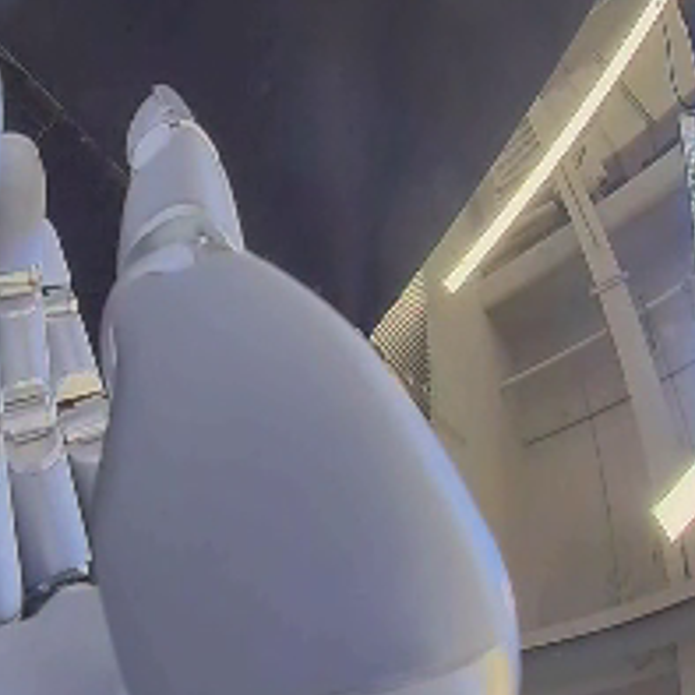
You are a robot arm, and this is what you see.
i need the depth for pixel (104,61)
Around 0.843 meters.

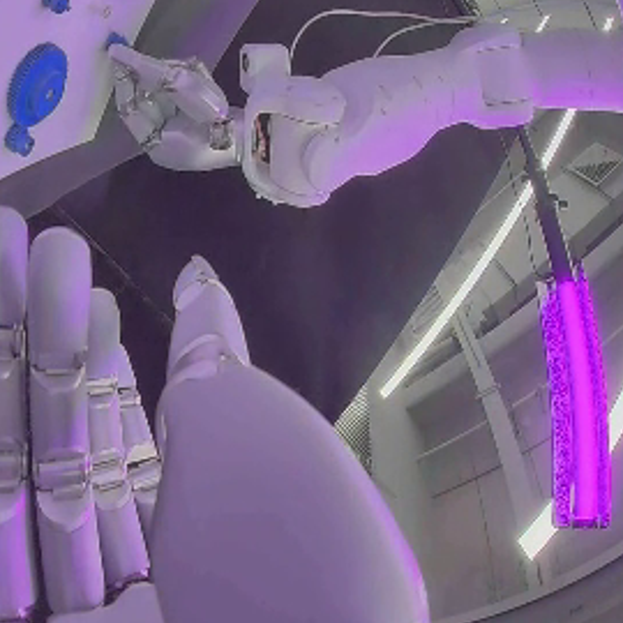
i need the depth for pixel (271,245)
Around 1.104 meters.

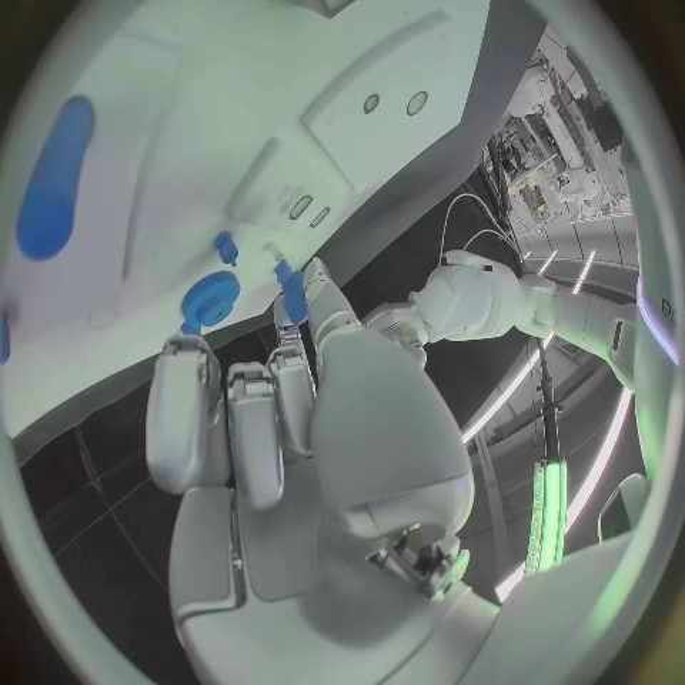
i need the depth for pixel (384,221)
Around 0.347 meters.

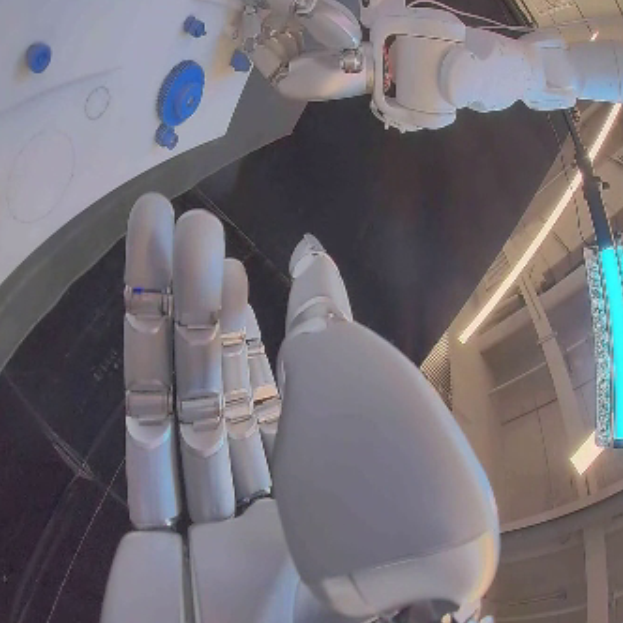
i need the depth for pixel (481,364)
Around 2.367 meters.

